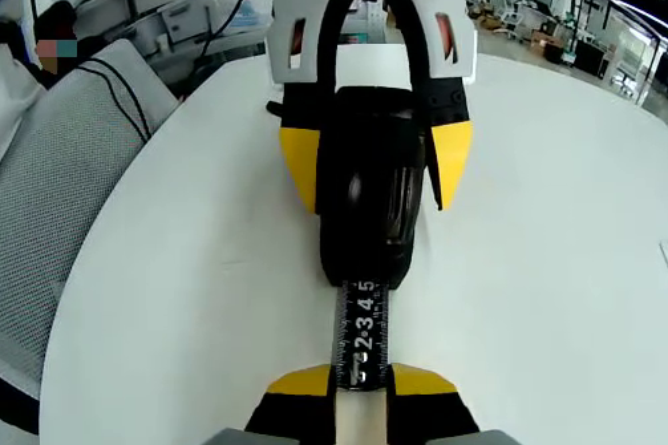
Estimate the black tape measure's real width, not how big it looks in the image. 22mm
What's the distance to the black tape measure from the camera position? 126mm
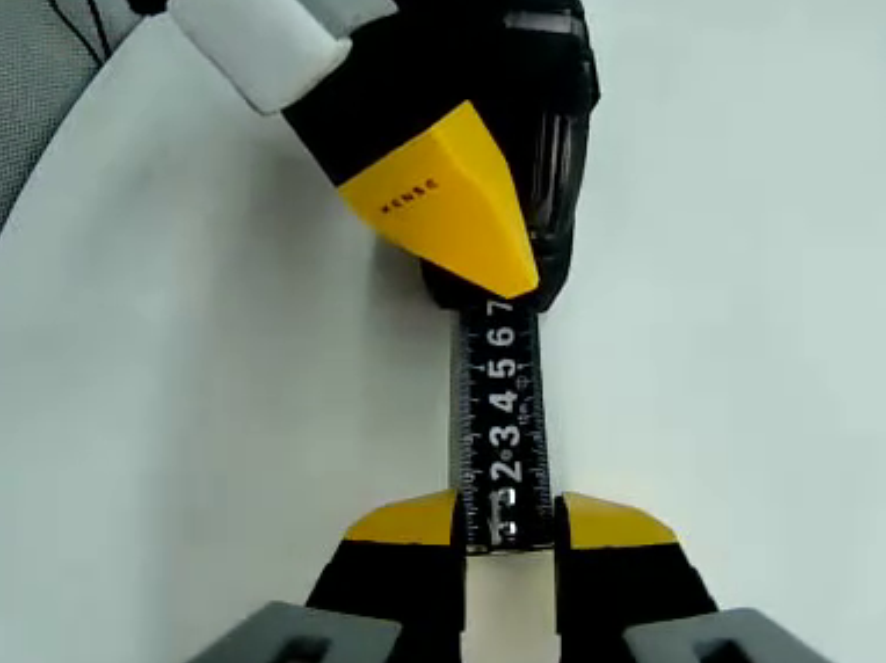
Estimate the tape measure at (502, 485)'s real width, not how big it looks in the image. 22mm
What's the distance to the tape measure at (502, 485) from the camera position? 114mm
